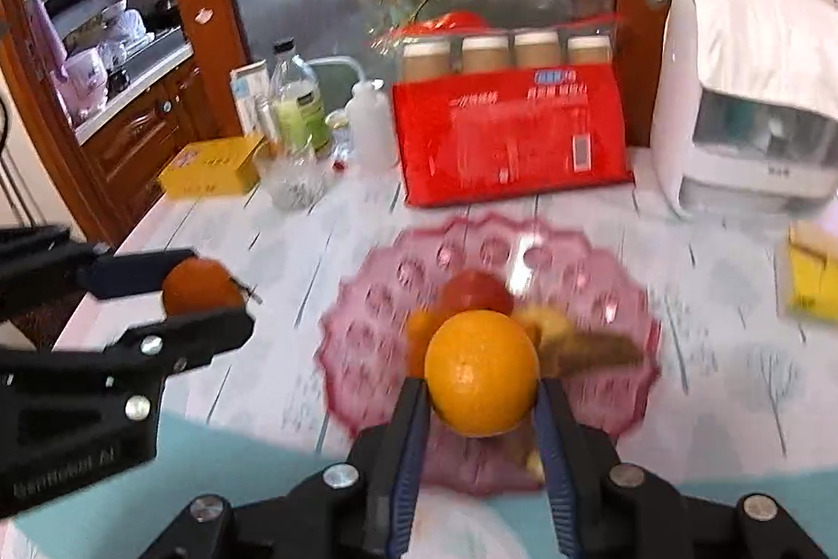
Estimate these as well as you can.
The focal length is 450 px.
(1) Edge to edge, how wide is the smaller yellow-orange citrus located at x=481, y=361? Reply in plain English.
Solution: Best guess: 30 mm.
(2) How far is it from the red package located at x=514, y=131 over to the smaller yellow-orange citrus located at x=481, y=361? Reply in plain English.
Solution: That's roughly 439 mm.
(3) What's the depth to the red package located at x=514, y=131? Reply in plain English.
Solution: Approximately 509 mm.
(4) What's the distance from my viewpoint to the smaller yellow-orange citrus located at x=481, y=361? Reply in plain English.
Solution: It's roughly 114 mm from the lens.
